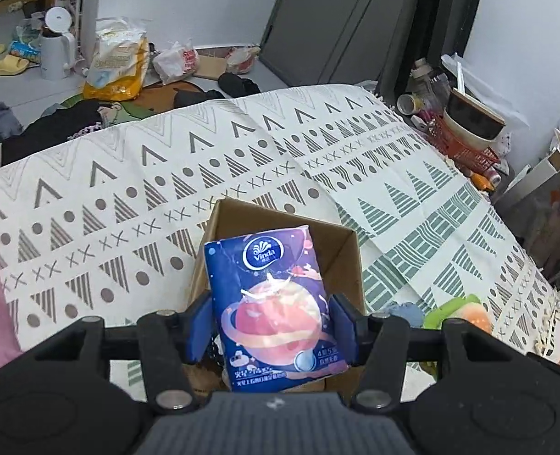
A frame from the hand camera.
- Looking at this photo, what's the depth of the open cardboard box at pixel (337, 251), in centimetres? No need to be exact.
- The camera is 37 centimetres from the open cardboard box at pixel (337, 251).
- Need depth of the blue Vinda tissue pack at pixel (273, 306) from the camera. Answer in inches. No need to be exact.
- It's about 5 inches away.
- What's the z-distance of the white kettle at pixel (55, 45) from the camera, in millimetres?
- 982 millimetres.
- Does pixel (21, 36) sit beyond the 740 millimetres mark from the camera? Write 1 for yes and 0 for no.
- 1
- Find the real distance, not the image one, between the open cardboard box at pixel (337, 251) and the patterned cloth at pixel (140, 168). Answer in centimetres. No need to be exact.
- The distance is about 29 centimetres.
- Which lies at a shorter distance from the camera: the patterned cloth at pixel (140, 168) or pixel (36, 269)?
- Pixel (36, 269), I think.
